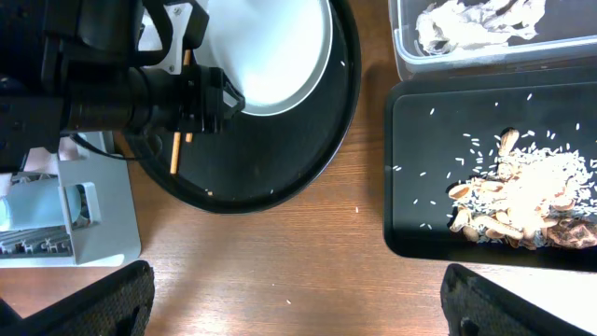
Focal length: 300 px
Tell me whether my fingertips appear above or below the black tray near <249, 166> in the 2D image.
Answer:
below
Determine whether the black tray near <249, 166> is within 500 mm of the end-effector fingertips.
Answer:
yes
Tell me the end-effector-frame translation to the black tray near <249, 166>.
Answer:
left by 66 mm, down by 101 mm, forward by 307 mm
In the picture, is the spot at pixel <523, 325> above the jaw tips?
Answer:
no
